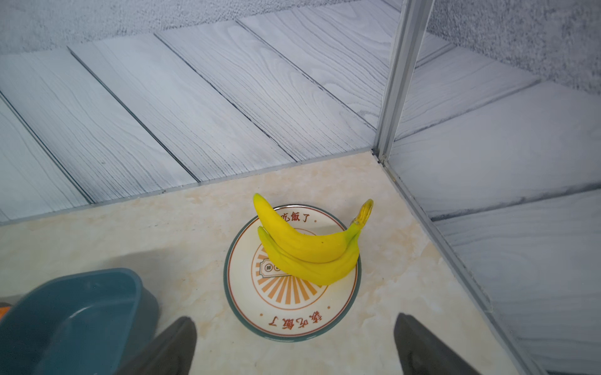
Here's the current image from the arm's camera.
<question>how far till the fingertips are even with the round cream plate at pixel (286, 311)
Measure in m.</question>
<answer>Close to 0.124 meters.</answer>
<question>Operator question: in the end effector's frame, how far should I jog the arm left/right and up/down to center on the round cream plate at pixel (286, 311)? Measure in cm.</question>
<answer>It's 1.5 centimeters to the left and 15.9 centimeters down.</answer>
